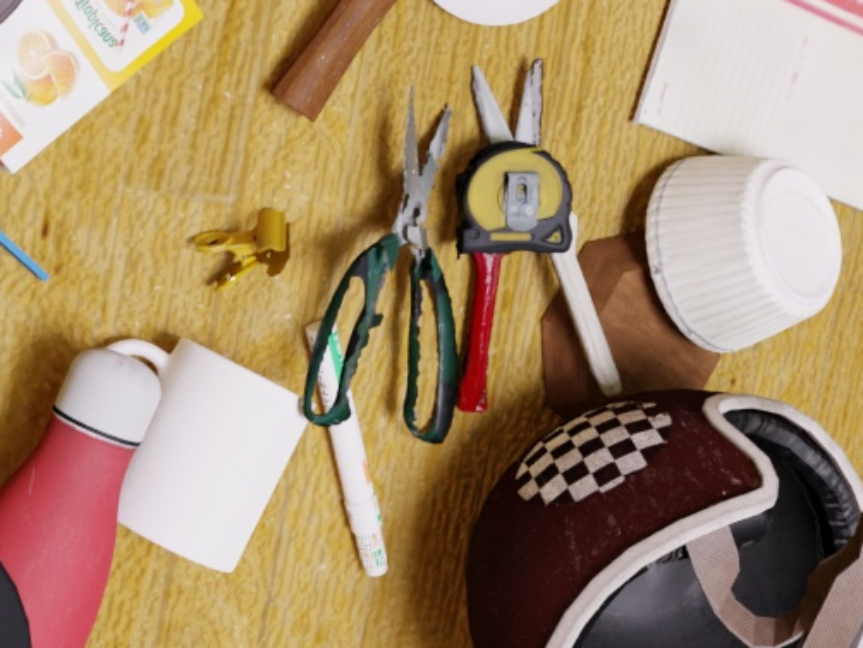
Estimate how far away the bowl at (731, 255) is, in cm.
88.8
